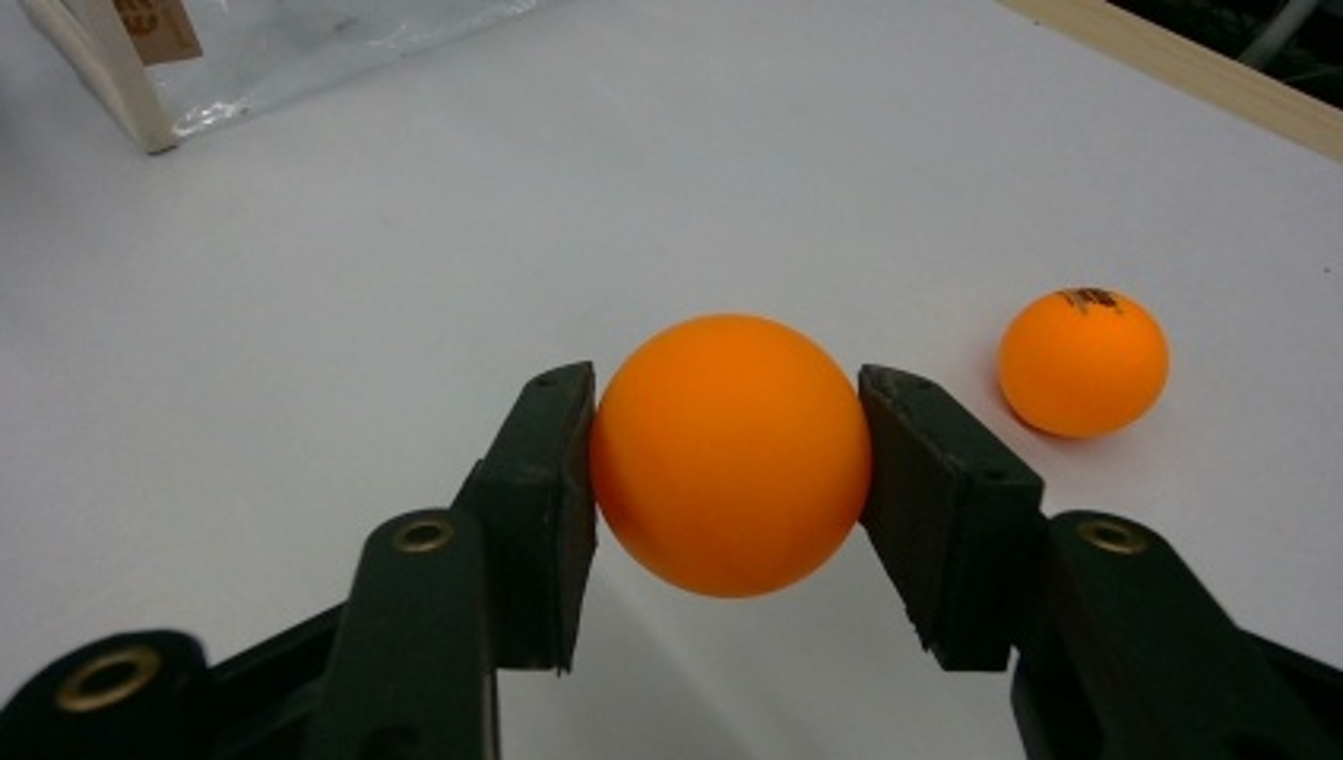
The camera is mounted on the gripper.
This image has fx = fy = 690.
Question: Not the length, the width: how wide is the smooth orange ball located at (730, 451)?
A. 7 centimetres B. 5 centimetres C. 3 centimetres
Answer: C

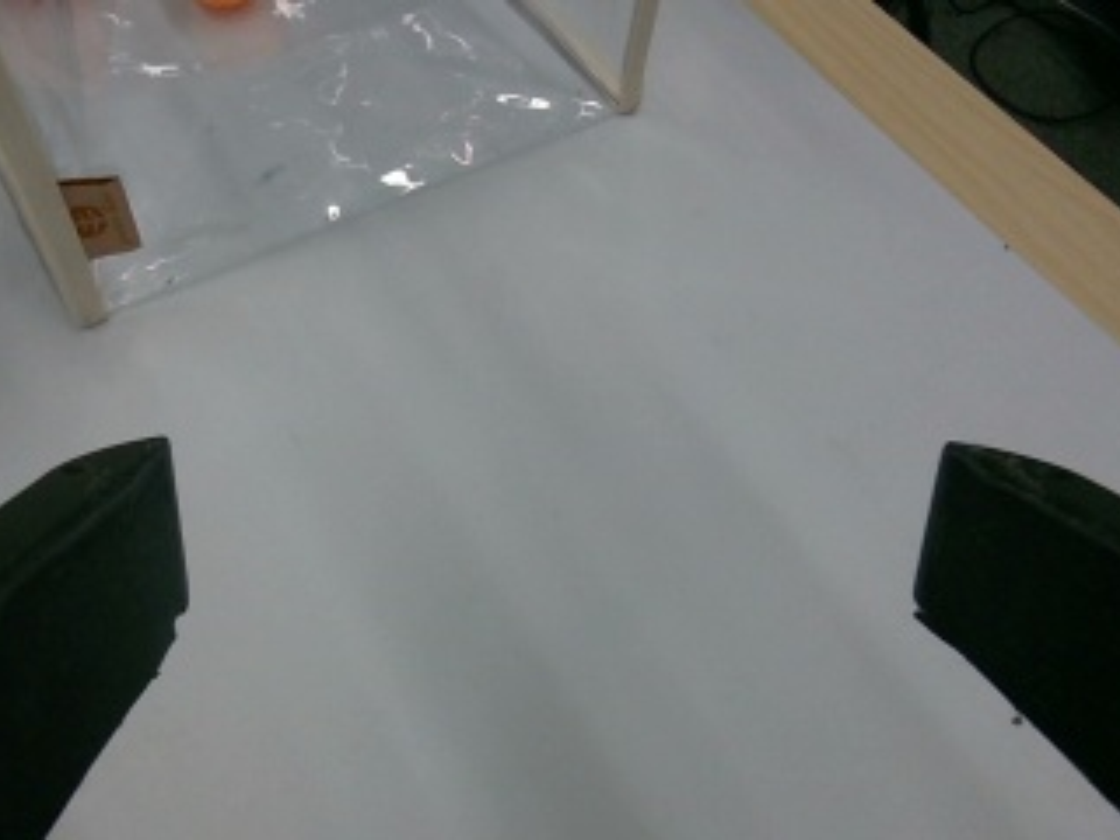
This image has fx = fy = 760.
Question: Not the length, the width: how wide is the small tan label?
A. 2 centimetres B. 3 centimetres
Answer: A

